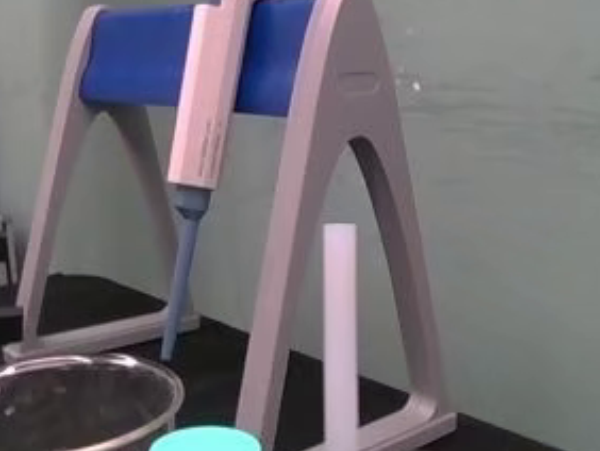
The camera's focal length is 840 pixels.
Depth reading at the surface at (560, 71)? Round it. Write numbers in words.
seventy-five centimetres

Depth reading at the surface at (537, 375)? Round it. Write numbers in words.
eighty-three centimetres

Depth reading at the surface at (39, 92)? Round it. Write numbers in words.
one hundred fifty-eight centimetres

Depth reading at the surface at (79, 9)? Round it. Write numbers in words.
one hundred forty-one centimetres

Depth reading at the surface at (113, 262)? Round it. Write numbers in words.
one hundred forty-nine centimetres

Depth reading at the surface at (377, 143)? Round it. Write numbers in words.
forty-five centimetres

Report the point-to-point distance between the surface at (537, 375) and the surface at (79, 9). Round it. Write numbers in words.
ninety-eight centimetres

